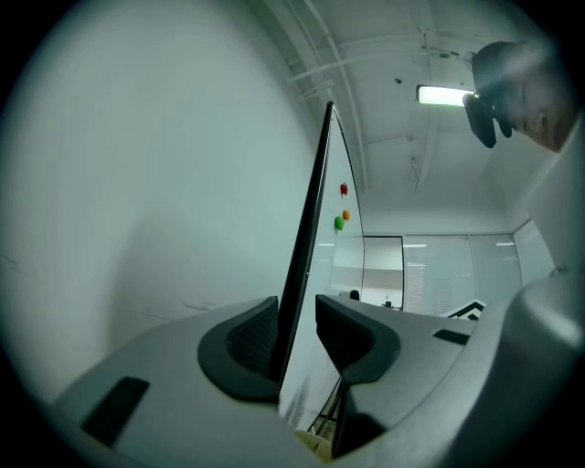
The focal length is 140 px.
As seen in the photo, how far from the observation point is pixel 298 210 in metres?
1.248

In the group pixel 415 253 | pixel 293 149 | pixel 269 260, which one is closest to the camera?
pixel 269 260

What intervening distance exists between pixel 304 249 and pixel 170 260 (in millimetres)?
527

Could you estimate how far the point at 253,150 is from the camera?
30.43 inches

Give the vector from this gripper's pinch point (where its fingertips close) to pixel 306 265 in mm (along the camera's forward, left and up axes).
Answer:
(16, -4, 22)

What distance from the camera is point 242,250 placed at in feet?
2.267

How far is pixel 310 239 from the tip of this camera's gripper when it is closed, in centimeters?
5.2

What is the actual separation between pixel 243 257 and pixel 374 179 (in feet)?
9.772

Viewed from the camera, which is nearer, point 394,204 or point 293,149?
point 293,149

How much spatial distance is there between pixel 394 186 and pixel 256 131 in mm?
2919

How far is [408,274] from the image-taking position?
173.1cm

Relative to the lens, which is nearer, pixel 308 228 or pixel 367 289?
pixel 308 228

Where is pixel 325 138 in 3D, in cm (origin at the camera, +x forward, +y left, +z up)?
(19.7, -5.2, 15.4)

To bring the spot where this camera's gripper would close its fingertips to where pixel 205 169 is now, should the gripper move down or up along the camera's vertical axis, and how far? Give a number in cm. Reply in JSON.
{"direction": "up", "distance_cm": 33.1}

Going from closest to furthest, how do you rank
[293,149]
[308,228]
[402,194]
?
1. [308,228]
2. [293,149]
3. [402,194]

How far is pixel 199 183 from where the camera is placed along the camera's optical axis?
501 millimetres

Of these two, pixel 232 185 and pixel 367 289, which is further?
pixel 367 289

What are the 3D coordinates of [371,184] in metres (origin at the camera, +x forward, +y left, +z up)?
(2.687, -1.689, 1.048)

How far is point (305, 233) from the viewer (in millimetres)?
133

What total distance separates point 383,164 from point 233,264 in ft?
9.627

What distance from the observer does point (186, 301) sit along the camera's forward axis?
418 millimetres

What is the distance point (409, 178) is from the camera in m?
2.235

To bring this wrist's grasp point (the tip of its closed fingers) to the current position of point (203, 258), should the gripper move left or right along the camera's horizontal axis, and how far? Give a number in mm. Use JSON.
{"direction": "left", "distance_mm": 382}

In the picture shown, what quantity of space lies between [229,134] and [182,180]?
0.387 metres

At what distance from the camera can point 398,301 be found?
2.132 m

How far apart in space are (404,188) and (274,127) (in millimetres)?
2794

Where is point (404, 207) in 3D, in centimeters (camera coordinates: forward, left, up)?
(220.5, -211.1, 46.3)
